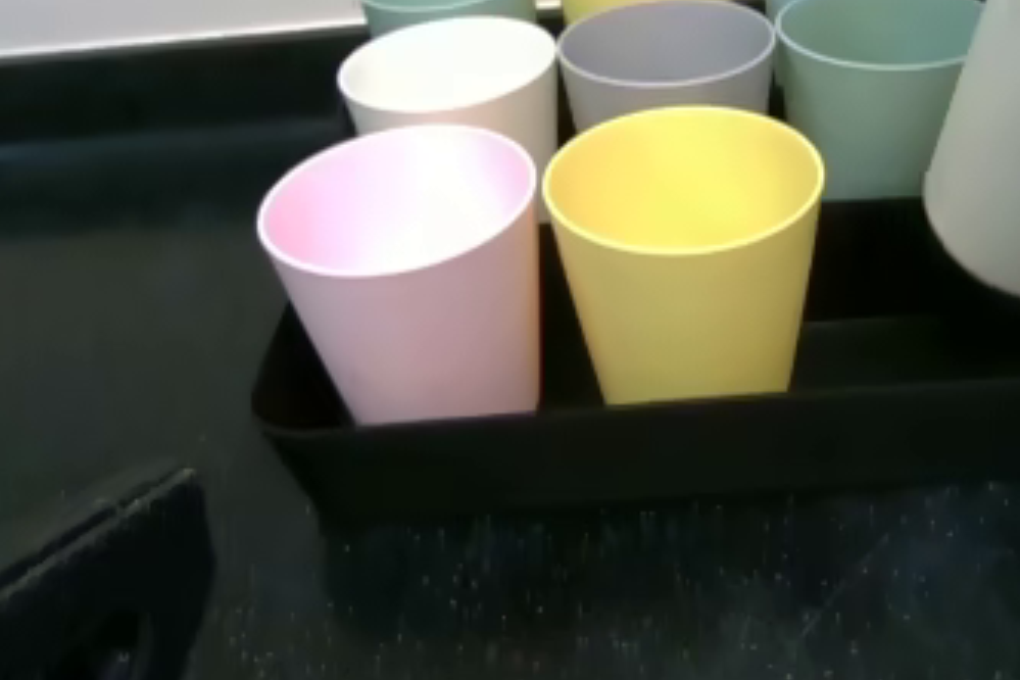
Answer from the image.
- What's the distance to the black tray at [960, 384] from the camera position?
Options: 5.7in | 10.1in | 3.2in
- 10.1in
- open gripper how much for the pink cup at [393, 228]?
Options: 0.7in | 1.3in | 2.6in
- 2.6in
